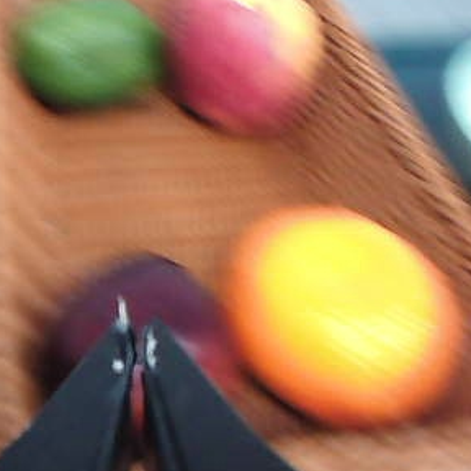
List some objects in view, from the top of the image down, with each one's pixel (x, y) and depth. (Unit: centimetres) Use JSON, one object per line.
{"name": "dark purple fruit", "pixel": [151, 287], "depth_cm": 24.9}
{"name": "orange fruit", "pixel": [336, 313], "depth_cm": 25.0}

